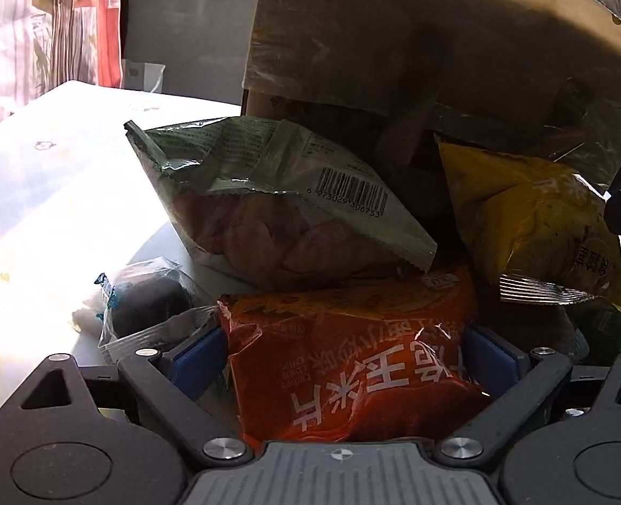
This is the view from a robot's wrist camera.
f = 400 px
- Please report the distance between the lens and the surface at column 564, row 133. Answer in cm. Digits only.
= 23.7
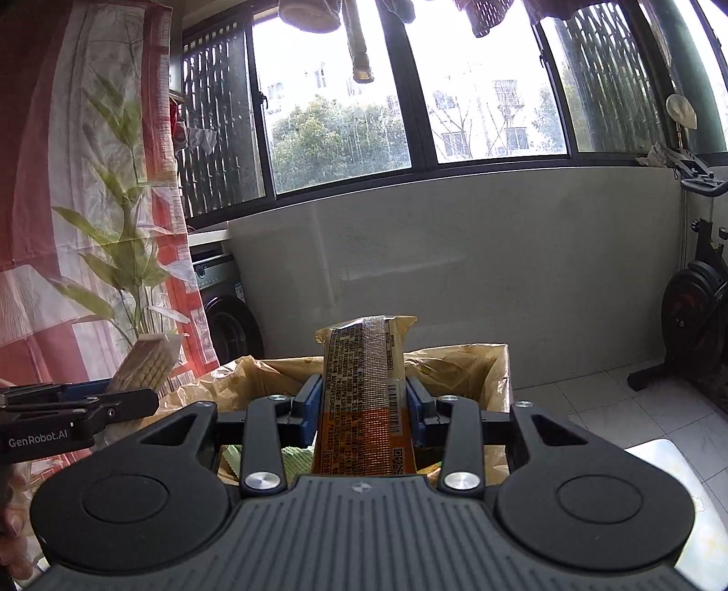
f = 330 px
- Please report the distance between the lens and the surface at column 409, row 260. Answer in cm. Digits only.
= 140.3
